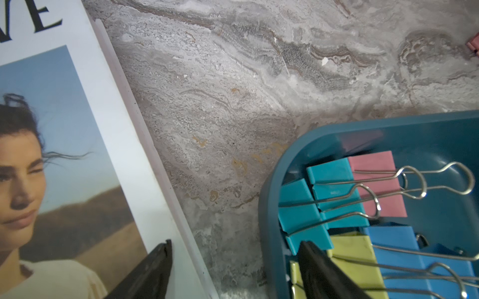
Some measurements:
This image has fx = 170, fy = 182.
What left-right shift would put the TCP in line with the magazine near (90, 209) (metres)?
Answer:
My estimate is 0.081 m left.
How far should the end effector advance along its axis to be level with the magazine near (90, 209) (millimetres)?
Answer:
6 mm ahead.
